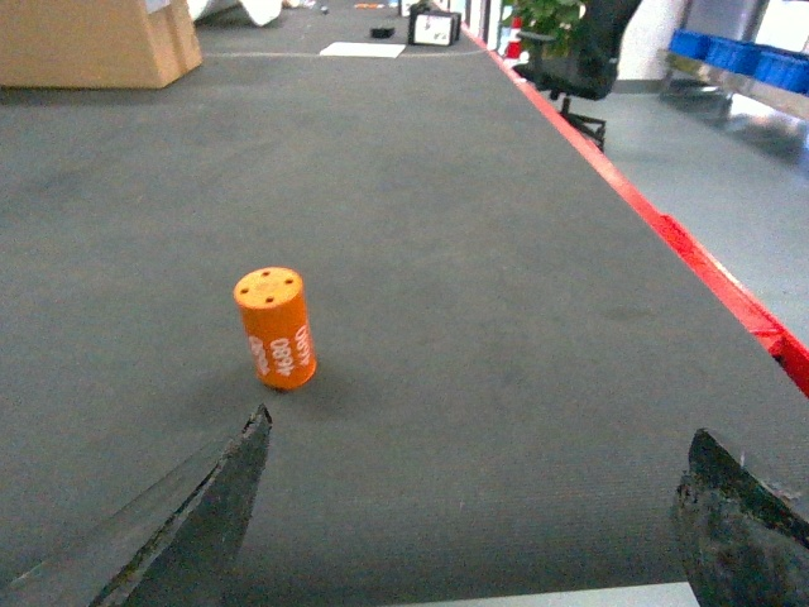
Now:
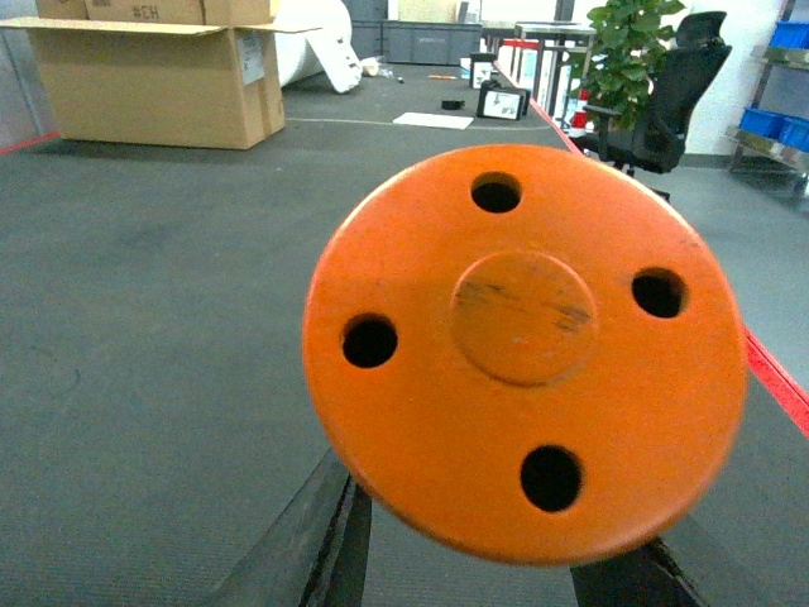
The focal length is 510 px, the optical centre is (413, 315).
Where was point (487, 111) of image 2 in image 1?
[418, 38]
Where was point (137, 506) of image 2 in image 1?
[77, 451]
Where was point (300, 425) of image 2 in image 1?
[246, 356]
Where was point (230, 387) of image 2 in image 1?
[168, 327]
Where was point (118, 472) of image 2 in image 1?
[52, 421]
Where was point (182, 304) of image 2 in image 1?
[106, 249]
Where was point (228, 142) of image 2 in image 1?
[139, 81]
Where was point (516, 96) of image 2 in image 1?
[447, 20]
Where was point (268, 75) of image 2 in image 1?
[175, 3]
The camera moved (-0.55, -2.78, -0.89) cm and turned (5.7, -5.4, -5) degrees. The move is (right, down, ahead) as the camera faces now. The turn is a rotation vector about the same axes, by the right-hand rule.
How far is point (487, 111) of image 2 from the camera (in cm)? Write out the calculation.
Match in image 1: (418, 38)
Lens distortion: small
With the camera's turn undone = (418, 38) rotated by (-5.7, 5.4, 5) degrees = (486, 102)
Disparity in y = 102 - 111 = -9 px, too small to triangulate
Depth by eye ≈ 153.2 cm
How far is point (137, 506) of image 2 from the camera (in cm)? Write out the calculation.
Match in image 1: (77, 451)
Lens distortion: small
With the camera's turn undone = (77, 451) rotated by (-5.7, 5.4, 5) degrees = (122, 470)
Disparity in y = 470 - 506 = -36 px
Pixels from centre = 470 - 315 = 155 px
Depth = (focal length · move down - pixels from centre · move ahead) / disparity = (510 · (-2.78) - 155 · (-0.89)) / (-36) = (-1417.8 - (-137.95)) / (-36) = -1279.85 / (-36) = 35.6 cm
